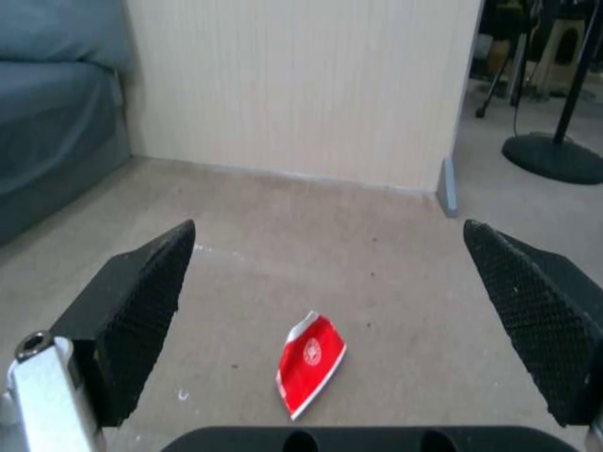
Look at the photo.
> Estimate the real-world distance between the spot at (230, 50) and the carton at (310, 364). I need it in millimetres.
857 millimeters
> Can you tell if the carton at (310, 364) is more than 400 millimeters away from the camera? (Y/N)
Y
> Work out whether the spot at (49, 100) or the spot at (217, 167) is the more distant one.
the spot at (217, 167)
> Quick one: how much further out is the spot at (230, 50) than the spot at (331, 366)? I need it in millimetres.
494 millimeters
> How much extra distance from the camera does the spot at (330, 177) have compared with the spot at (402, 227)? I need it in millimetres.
243 millimeters
